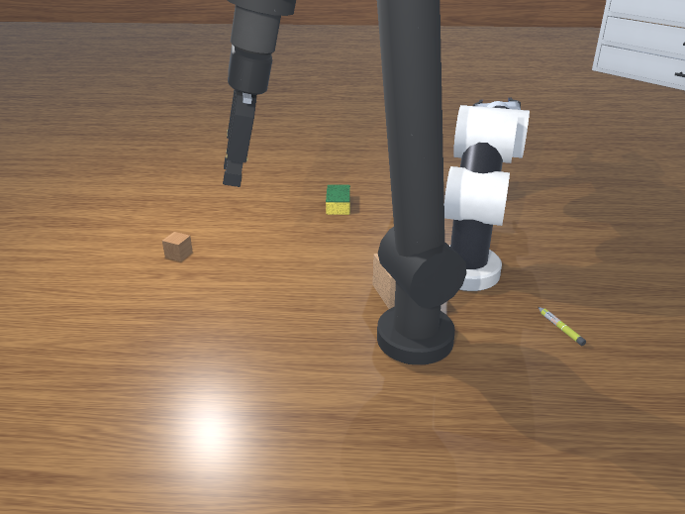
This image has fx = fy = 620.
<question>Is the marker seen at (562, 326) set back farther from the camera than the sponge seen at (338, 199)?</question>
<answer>no</answer>
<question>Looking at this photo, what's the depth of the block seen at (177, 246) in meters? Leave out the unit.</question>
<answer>1.27</answer>
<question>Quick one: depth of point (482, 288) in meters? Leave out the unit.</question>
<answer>1.19</answer>
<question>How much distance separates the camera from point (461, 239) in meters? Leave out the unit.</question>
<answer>1.17</answer>
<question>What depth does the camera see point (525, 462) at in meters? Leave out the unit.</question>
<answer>0.85</answer>
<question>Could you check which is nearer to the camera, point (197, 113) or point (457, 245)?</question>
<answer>point (457, 245)</answer>
